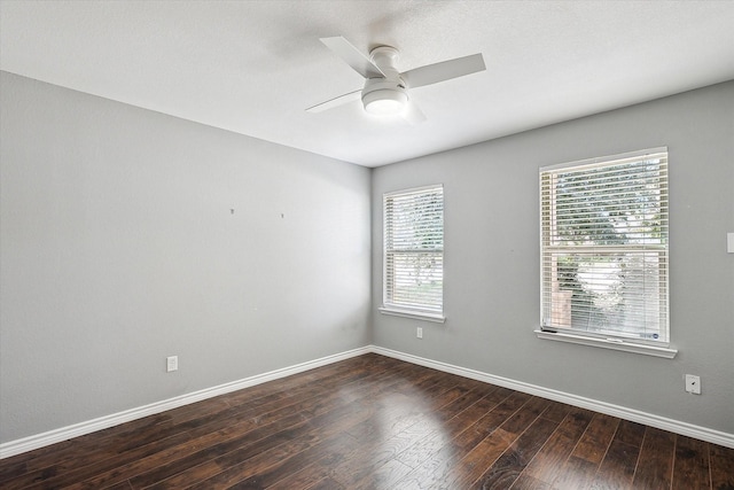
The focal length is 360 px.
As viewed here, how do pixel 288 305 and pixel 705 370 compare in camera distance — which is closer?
pixel 705 370

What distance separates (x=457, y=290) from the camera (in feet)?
13.0

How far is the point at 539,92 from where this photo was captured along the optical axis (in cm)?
263

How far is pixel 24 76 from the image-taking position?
242cm

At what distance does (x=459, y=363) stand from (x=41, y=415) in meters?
3.53

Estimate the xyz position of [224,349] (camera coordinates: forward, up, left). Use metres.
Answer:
(3.41, -0.99, 1.35)

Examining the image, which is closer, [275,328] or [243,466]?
[243,466]

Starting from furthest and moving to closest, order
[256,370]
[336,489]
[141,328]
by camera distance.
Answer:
[256,370] > [141,328] > [336,489]

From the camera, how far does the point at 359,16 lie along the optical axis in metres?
1.82

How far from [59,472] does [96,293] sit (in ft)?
3.78

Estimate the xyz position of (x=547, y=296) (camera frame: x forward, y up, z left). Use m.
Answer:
(3.31, -0.47, -1.66)

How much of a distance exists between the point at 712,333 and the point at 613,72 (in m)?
1.92

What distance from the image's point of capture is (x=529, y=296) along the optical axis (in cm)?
340

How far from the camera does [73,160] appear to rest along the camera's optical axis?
8.62 ft

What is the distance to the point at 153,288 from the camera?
9.78 ft

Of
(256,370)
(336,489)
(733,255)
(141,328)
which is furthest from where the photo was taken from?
(256,370)

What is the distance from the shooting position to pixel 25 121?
245 cm

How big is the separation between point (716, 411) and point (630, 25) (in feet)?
8.43

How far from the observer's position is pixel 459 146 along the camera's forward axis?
154 inches

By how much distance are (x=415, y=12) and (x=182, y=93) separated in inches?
72.6

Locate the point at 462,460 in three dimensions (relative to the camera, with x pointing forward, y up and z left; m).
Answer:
(2.29, -1.37, -0.61)

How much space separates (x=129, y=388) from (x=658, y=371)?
13.3ft
